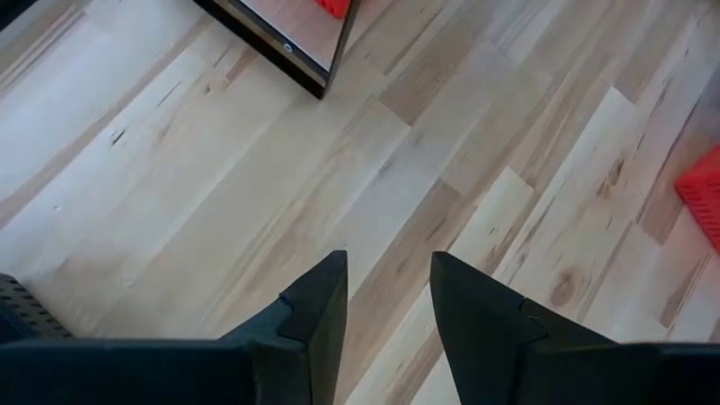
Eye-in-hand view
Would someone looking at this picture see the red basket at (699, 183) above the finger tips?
yes
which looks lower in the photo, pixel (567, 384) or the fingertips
pixel (567, 384)
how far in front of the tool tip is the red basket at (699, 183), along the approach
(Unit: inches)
9.1
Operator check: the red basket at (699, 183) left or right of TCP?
right
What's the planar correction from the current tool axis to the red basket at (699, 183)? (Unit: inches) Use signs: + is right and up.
[12.0, -1.6]
